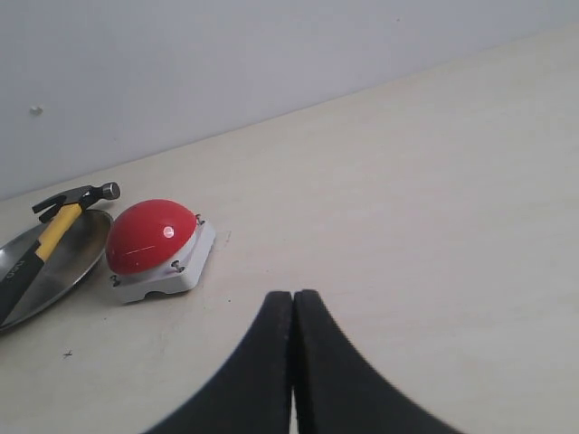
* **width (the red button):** 9.0 cm
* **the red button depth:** 42.0 cm
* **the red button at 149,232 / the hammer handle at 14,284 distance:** 15.5 cm
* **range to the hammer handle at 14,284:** 44.9 cm
